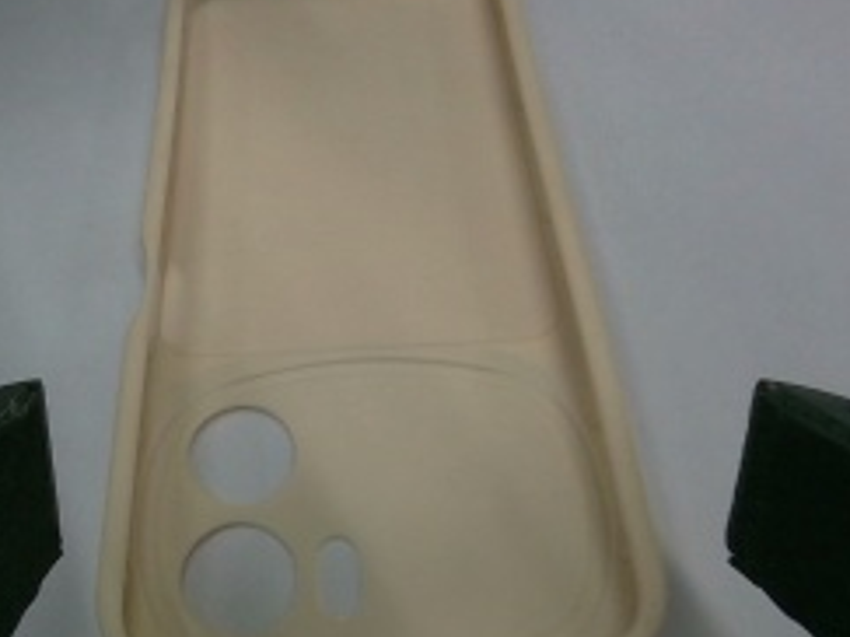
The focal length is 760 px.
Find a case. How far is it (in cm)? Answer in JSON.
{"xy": [369, 260], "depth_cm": 14.9}
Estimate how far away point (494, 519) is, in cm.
12.2
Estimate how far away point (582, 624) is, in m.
0.11
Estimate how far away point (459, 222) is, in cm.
15.2
